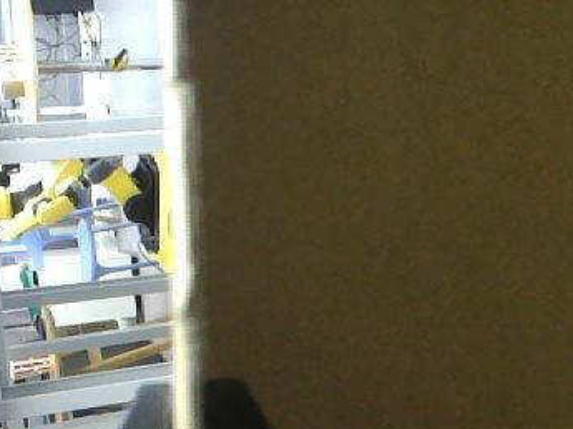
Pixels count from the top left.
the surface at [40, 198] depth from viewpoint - 3.678 m
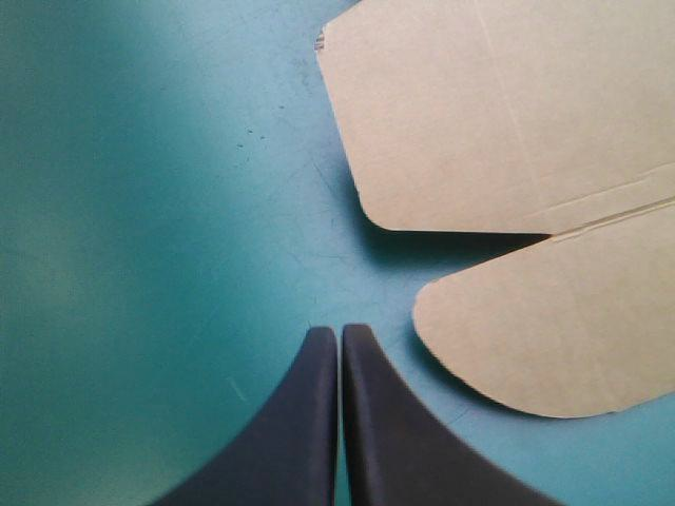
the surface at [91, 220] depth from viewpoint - 0.349 m
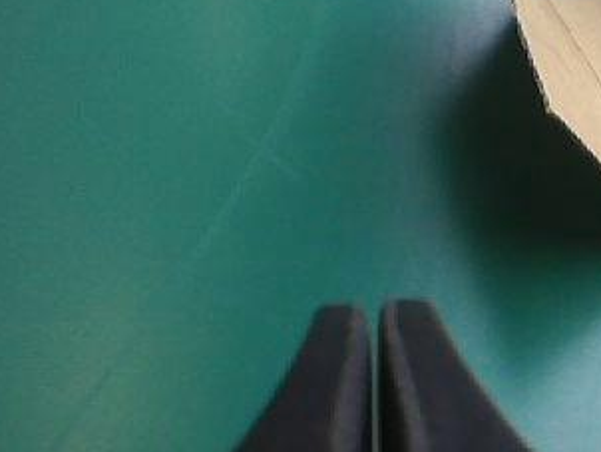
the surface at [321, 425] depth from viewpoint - 0.090 m
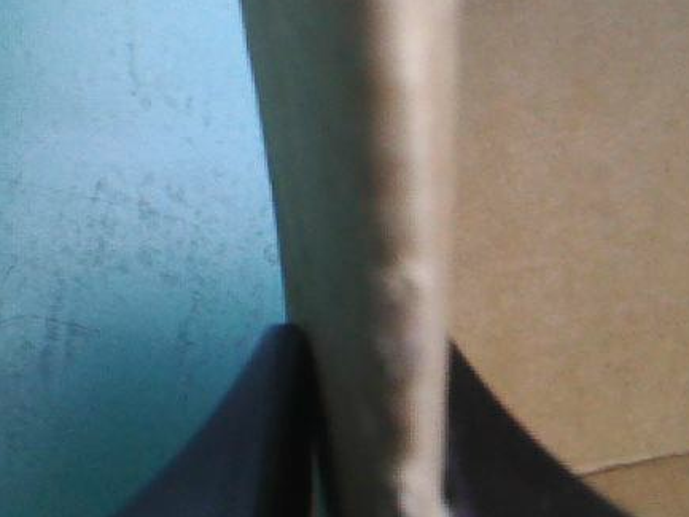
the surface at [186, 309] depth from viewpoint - 0.342 m
